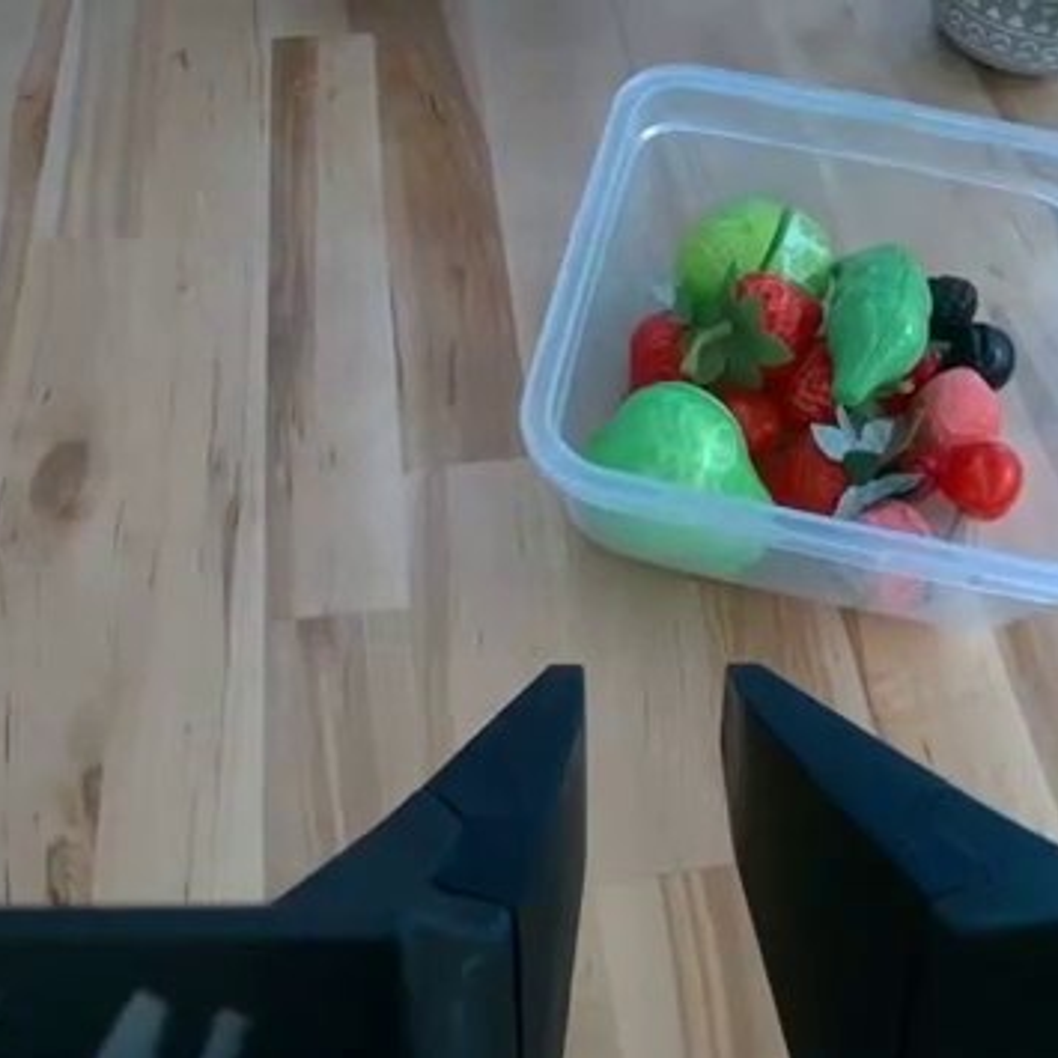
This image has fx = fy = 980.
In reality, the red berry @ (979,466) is 2.5 cm wide.
